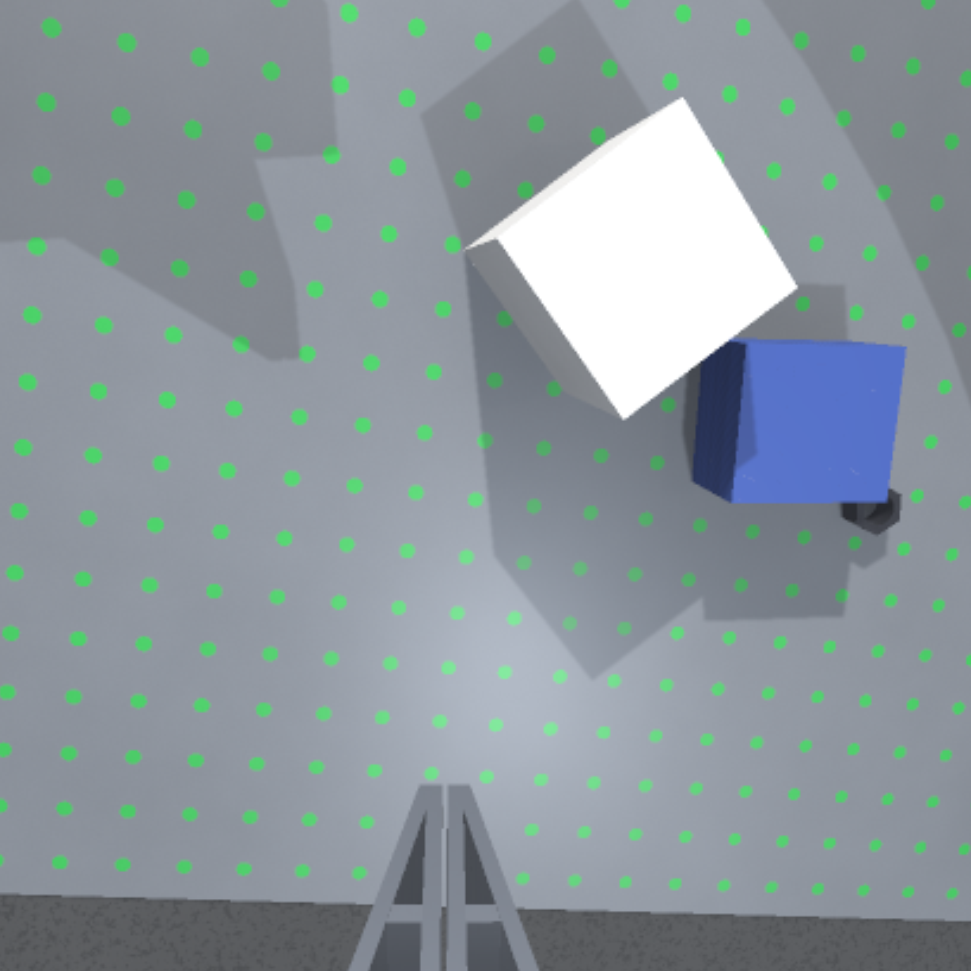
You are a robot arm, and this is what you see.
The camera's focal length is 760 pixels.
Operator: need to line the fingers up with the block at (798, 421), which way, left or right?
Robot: right
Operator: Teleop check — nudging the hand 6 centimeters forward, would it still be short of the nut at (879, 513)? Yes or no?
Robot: yes
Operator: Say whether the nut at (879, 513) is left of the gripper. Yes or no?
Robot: no
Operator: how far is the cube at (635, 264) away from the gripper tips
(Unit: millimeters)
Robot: 103 millimeters
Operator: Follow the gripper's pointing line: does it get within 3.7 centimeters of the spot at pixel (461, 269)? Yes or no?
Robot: no
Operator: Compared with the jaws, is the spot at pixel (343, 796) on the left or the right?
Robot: left
